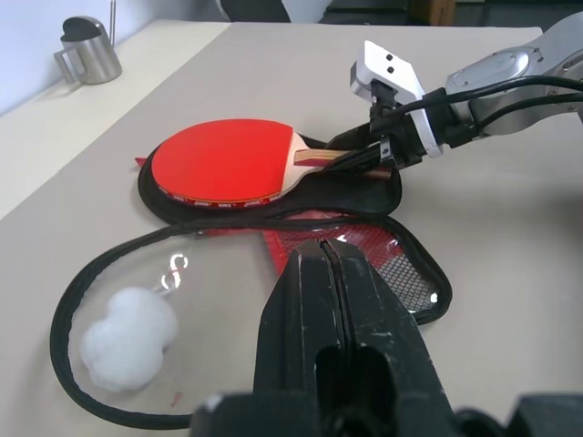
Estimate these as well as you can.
The scene depth at the point at x=70, y=268 is 307 mm.
Of the point at x=492, y=292 and the point at x=566, y=385, the more distant from the viewpoint is the point at x=492, y=292.
From where the picture was taken, the point at x=436, y=270 is about 272 mm away.
The point at x=572, y=244 appears at a camera distance of 290 mm.
From the lens, the point at x=415, y=332 is about 64 mm away.
The camera sees the point at x=323, y=198 at a depth of 328 mm.
